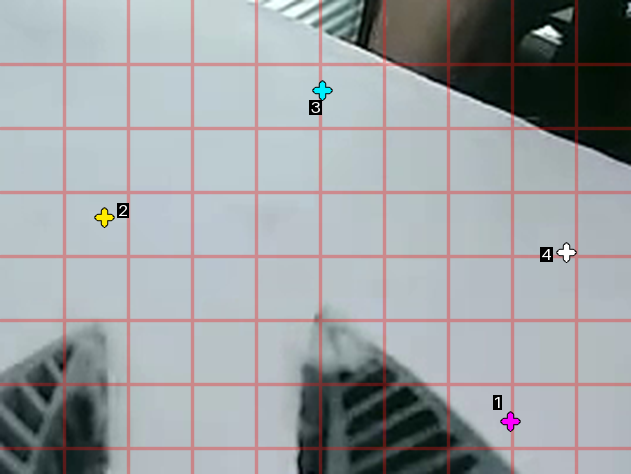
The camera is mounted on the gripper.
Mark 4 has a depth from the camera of forty centimetres.
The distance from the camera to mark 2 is thirty-five centimetres.
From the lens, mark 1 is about thirty-four centimetres away.
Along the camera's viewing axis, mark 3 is forty-five centimetres out.
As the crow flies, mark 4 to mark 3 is twelve centimetres.
